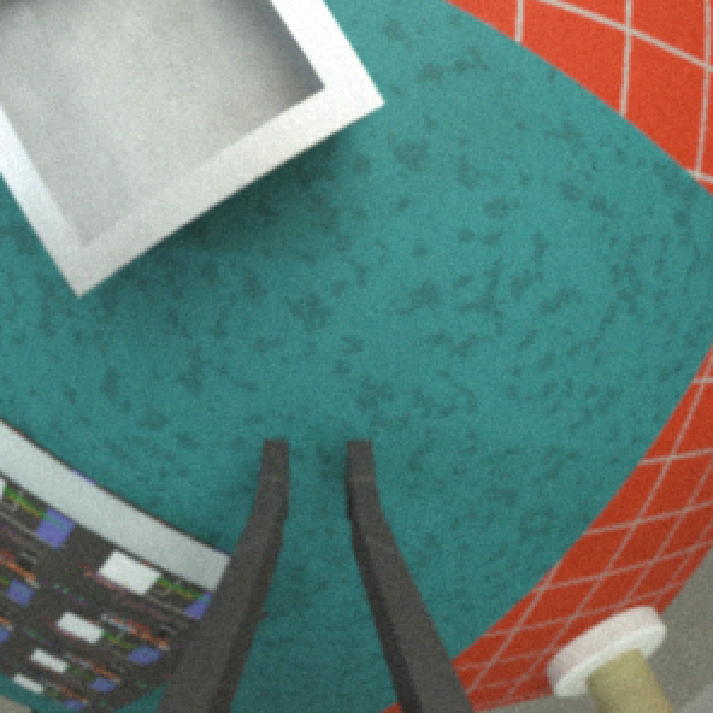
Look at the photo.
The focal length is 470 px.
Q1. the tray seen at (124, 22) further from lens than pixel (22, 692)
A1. No

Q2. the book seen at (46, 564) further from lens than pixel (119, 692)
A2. No

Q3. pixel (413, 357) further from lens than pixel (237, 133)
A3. Yes

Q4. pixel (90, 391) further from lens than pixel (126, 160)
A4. Yes

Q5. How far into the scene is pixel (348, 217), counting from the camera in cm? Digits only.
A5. 12.4

